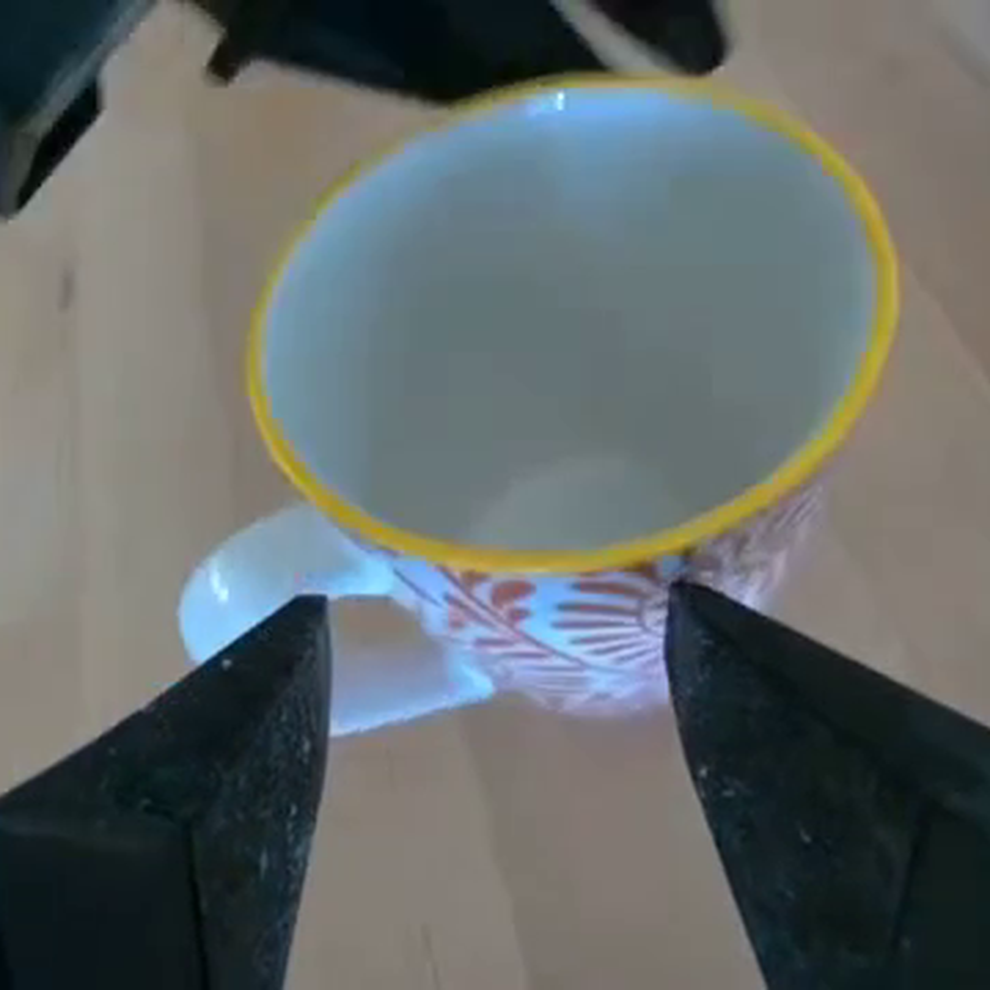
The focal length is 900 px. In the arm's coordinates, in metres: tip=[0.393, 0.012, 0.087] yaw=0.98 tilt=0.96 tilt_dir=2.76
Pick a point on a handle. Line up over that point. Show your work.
Handle: at (383, 688)
Going straight down, the gripper lands at: (581, 823)
Offset right in the picture ≈ -0.042 m
Offset up in the picture ≈ 0.032 m
Picture right, in the arm's axes = (cos(yaw), sin(yaw)) = (cos(0.98), sin(0.98)) = (0.557, 0.830)
Picture up, in the arm's axes = (-sin(yaw), cos(yaw)) = (-0.830, 0.557)
Move = offset right × picture right + offset up × picture up = -0.042 × (0.557, 0.830) + 0.032 × (-0.830, 0.557) = (-0.050, -0.017) m
New position = tip + move = (0.393, 0.012) + (-0.050, -0.017) = (0.343, -0.005) m
Distance to move = √((-0.050)² + (-0.017)²) = 0.053 m
Lined up already (within 0.02 m)? 0.053 ≥ 0.02, so no
